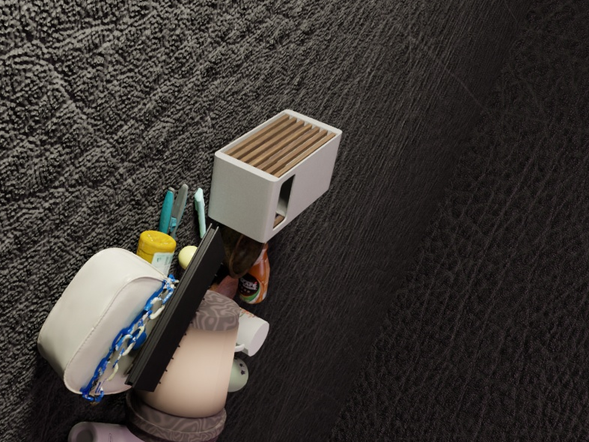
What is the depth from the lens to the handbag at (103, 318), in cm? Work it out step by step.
Edge pixels: (132, 252), (70, 391)
Real size across the view: about 20.4 cm
Apparent size = sqrt((132 - 70)^2 + (391 - 252)^2) = 152 px
Focal length: about 690 px
Depth = focal length * real size / apparent size = 690 * 20.4 / 152 = 92.6 cm
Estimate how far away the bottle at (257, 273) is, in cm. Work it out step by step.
Edge pixels: (264, 243), (257, 303)
Real size across the view: about 11.7 cm
Apparent size = sqrt((264 - 257)^2 + (303 - 243)^2) = 60 px
Depth = focal length * real size / apparent size = 690 * 11.7 / 60 = 134.5 cm
